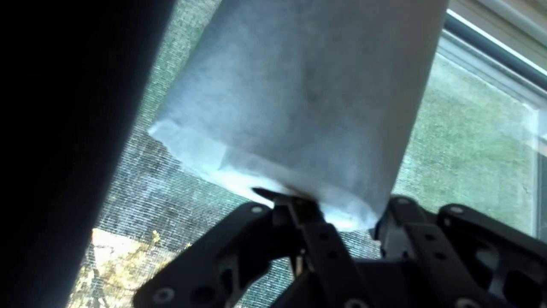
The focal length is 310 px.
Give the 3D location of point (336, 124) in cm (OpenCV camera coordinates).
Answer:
(2.3, -1.2, 11.8)

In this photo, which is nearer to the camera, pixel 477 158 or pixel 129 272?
pixel 129 272

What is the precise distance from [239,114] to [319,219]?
4.8 cm

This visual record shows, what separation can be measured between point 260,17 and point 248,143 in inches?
1.88

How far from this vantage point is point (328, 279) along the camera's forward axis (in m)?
0.077

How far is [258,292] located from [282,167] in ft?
0.514

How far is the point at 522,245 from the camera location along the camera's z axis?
0.325 ft

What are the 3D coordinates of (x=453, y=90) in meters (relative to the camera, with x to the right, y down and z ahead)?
(0.201, -0.074, 0.355)

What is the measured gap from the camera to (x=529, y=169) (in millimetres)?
368

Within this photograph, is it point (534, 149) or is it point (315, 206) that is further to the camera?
point (534, 149)

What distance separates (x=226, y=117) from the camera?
11.5 cm

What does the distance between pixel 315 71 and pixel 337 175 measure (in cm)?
4.0

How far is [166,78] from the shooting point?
0.810 feet

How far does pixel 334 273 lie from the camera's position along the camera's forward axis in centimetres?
8.0

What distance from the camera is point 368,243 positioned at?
0.902 ft

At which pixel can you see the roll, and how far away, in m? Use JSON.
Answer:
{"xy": [299, 98], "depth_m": 0.117}

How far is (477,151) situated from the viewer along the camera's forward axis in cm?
34.7

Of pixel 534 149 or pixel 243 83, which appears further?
pixel 534 149
